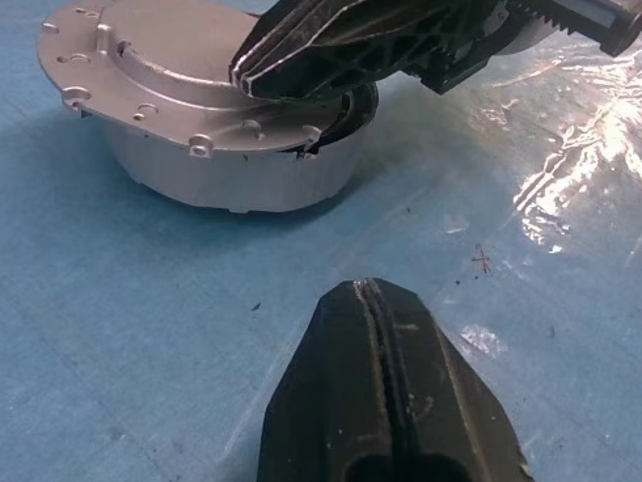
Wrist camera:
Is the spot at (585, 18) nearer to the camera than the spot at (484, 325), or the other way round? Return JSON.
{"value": "spot at (585, 18)"}
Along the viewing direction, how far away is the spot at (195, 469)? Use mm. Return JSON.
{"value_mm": 111}
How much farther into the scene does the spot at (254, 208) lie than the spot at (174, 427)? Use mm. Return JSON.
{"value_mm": 41}
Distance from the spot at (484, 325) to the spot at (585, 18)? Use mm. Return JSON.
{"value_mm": 92}
